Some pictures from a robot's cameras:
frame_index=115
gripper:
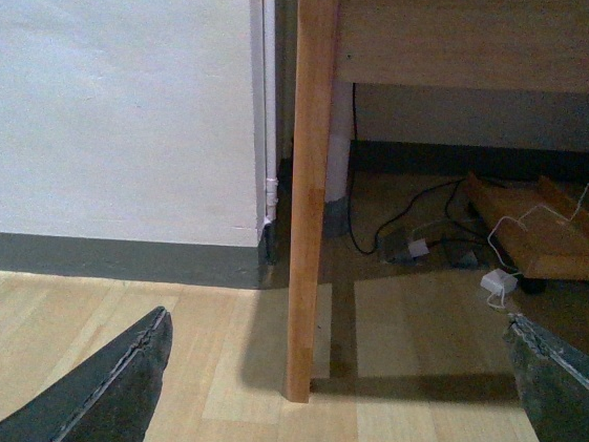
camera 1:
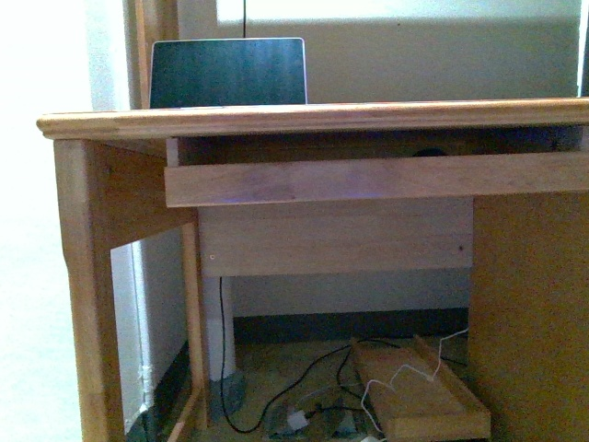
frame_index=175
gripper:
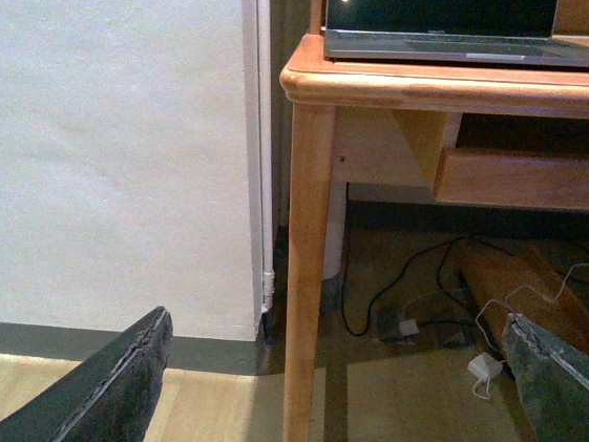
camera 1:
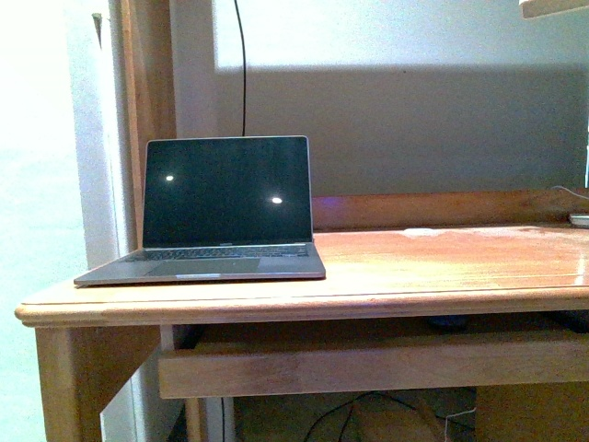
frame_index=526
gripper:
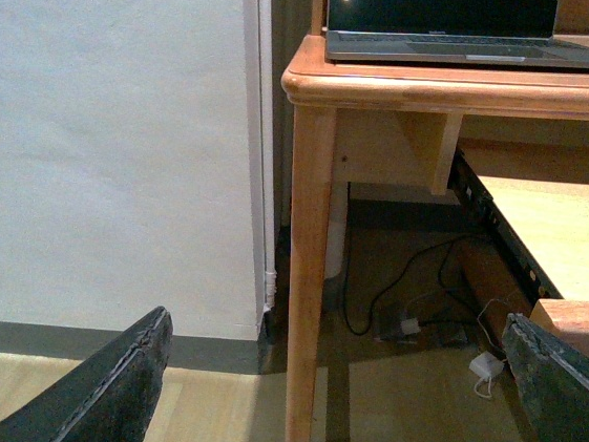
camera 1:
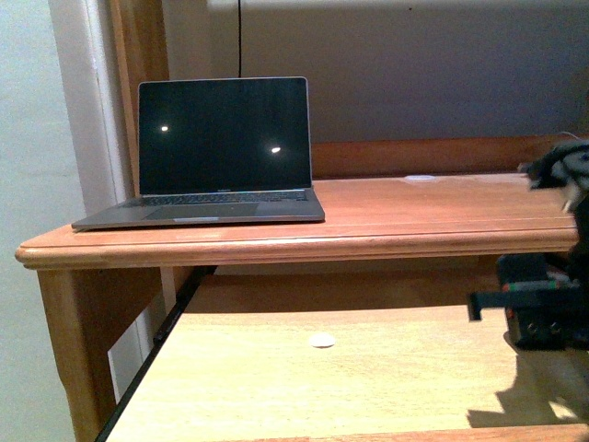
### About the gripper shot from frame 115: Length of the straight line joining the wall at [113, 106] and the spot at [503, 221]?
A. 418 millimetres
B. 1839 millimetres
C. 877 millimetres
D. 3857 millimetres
C

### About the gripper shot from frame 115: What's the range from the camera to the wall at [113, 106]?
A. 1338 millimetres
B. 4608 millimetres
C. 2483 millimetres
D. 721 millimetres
D

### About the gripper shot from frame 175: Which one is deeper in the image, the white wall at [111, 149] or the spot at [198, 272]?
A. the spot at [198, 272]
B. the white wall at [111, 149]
A

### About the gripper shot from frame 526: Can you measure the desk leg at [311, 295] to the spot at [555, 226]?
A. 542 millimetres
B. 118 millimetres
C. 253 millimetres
C

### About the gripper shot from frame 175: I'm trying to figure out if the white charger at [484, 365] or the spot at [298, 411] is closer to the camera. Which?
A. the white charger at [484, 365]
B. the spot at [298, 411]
B

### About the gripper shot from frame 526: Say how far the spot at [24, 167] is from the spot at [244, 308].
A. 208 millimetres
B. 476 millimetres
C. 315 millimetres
B

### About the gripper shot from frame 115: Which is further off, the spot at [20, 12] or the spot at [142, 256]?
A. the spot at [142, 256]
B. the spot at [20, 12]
A

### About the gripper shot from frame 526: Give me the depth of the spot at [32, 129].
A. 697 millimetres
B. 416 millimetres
A

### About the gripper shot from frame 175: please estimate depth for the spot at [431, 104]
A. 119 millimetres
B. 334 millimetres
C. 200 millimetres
B

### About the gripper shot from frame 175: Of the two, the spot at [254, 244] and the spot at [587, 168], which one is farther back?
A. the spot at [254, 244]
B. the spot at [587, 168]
A

